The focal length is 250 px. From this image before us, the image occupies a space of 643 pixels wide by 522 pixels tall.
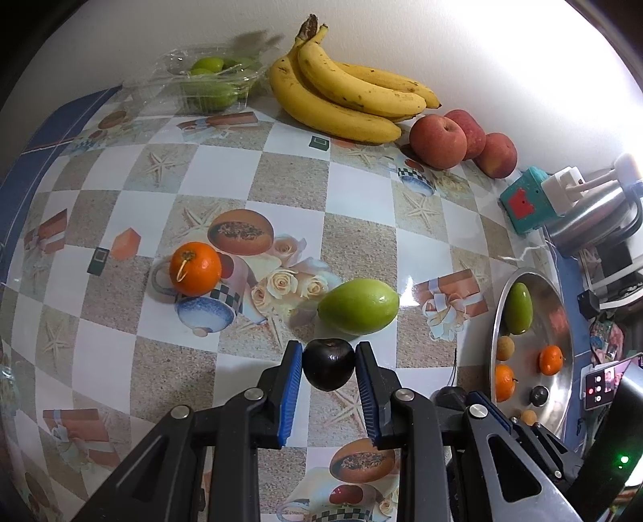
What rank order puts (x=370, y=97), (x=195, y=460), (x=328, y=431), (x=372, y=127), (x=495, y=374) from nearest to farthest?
1. (x=195, y=460)
2. (x=328, y=431)
3. (x=495, y=374)
4. (x=370, y=97)
5. (x=372, y=127)

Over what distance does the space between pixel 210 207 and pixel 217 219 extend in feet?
0.045

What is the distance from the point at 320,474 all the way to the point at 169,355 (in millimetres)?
138

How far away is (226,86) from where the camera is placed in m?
0.191

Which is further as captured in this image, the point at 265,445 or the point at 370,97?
the point at 370,97

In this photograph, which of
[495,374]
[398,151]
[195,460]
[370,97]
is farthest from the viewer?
[398,151]

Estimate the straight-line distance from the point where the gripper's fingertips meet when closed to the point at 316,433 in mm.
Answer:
75

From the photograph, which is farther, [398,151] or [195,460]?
[398,151]

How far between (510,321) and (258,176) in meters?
0.294

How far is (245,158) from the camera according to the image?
205 mm

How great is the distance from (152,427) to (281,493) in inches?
4.13

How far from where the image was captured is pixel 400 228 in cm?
22.1

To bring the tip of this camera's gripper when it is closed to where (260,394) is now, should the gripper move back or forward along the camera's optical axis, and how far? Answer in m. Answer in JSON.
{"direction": "back", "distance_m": 0.052}

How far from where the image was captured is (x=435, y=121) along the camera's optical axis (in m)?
0.227

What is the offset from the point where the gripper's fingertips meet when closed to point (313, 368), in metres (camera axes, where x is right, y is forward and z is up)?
(-0.006, -0.010, -0.009)

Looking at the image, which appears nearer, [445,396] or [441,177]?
[445,396]

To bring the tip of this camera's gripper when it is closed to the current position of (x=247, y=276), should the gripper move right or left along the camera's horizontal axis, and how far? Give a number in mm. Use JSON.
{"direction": "left", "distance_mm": 57}

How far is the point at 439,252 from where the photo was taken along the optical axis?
226 millimetres

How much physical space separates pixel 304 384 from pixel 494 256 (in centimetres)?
26.0

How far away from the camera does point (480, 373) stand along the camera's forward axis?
199 millimetres

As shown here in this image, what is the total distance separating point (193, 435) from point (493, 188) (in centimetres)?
44.5

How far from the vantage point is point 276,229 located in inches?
7.54

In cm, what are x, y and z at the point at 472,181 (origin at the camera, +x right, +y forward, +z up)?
(21.5, 29.3, 14.8)

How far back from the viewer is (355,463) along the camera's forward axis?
14.9cm

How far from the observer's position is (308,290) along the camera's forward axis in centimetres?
18.3

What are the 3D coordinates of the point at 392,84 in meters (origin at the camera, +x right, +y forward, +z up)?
(0.082, 0.224, 0.244)

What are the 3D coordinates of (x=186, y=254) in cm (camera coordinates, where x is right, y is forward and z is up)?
(-8.9, 13.9, 1.8)
